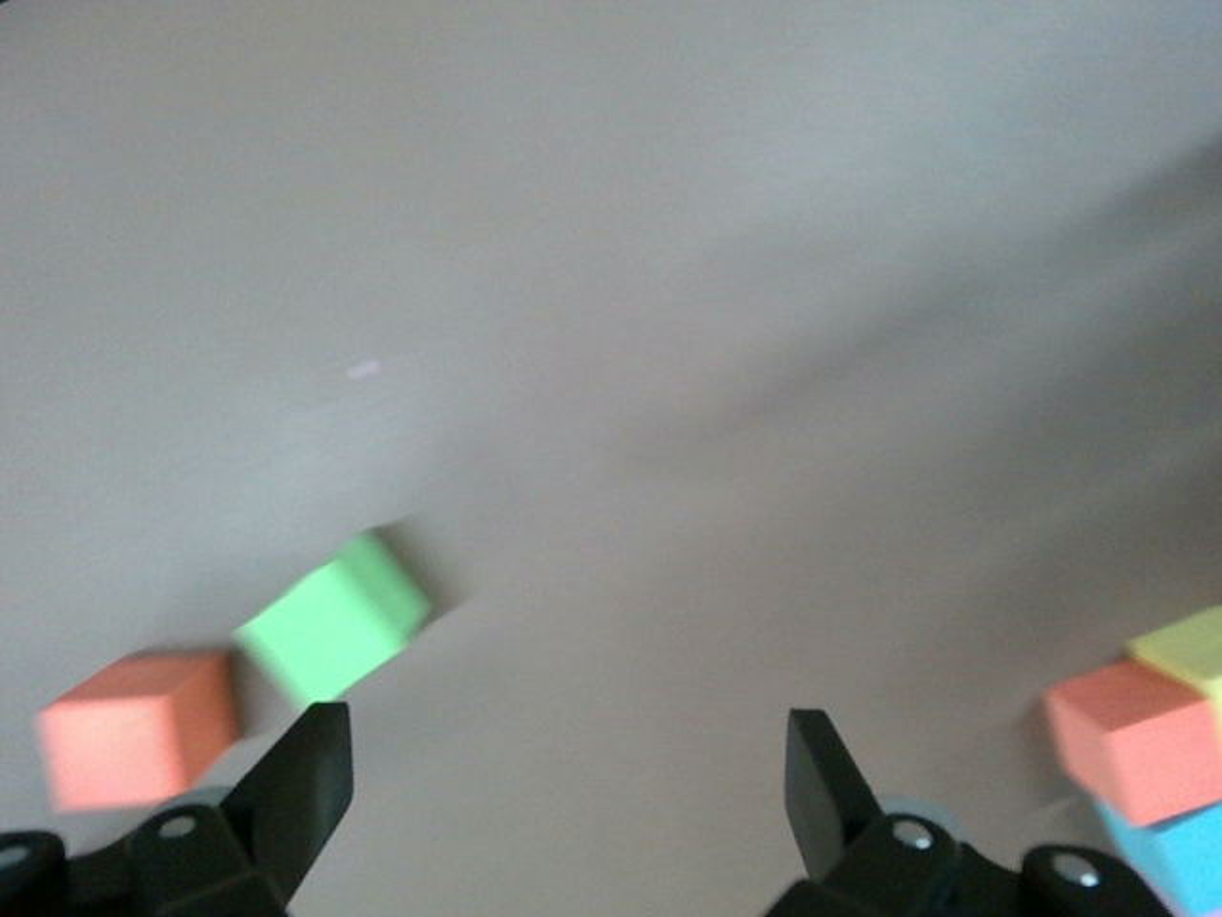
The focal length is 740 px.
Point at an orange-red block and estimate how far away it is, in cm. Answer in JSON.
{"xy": [142, 726], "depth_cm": 39.1}
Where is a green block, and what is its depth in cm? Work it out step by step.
Pixel: (354, 612)
Edges: (300, 580), (371, 670)
Apparent size = √((371 − 300)² + (670 − 580)²) = 115 px
Real size ≈ 6.0 cm
Depth = focal length × real size / apparent size = 740 × 6.0 / 115 = 38.6 cm
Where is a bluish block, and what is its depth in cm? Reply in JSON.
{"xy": [1177, 851], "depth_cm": 41.4}
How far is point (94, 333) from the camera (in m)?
0.413
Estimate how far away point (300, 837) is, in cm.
12.7
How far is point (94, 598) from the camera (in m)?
0.439
